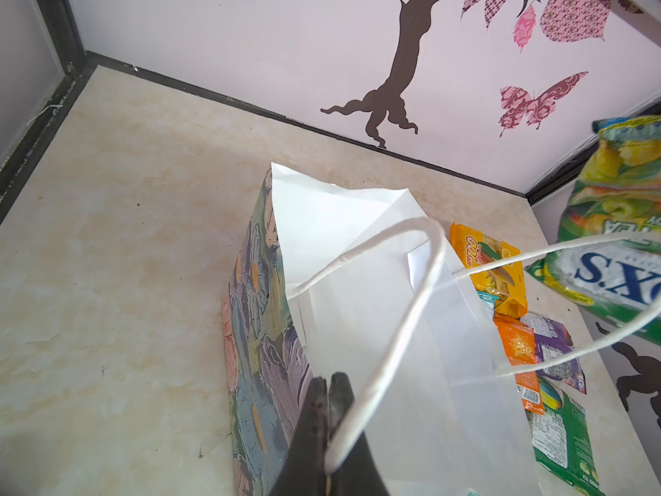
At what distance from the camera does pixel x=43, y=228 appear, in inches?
Its depth is about 13.3 in.
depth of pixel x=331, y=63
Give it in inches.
Estimated at 21.1 in.
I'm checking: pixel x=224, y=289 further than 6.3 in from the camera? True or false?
True
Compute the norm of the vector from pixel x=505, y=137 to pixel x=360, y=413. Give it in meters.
approx 0.855 m
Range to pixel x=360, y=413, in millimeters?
That's 75 mm.
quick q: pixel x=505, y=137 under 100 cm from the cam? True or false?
True
